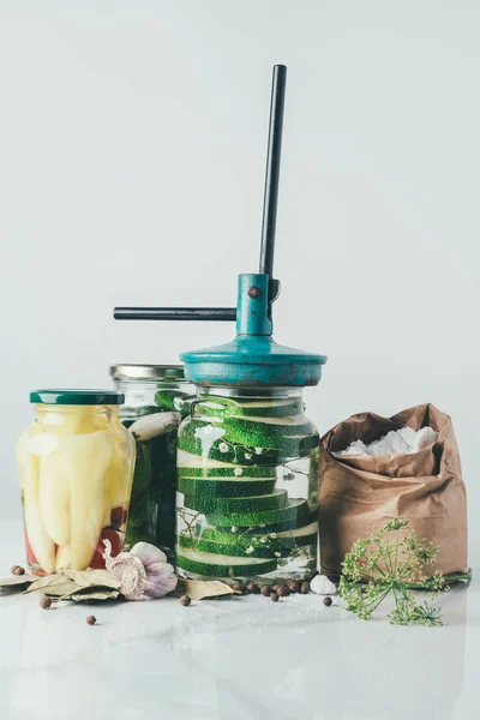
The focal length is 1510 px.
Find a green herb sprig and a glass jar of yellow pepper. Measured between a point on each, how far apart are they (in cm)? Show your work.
Green herb sprig: pixel (391, 575), depth ≈ 108.5 cm
Glass jar of yellow pepper: pixel (75, 479), depth ≈ 111.3 cm
Offset in the image plane ≈ 24.0 cm
Depth offset = 111.3 - 108.5 = 2.8 cm
Total distance = √(offset in the image plane² + depth offset²) = √(24.0² + 2.8²) = 24.2 cm
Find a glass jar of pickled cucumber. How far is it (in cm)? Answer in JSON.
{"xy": [154, 447], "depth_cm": 119.5}
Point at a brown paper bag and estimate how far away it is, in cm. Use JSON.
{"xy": [393, 489], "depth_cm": 115.0}
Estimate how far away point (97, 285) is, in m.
1.57
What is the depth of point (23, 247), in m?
1.58
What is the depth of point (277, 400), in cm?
113.5
